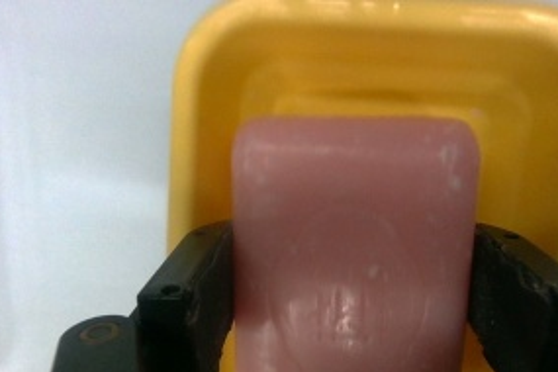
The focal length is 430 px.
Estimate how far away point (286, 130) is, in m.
0.08
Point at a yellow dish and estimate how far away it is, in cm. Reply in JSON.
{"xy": [504, 67], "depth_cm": 9.4}
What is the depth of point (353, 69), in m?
0.11
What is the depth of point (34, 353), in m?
0.15
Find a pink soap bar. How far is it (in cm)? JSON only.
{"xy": [355, 188], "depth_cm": 7.3}
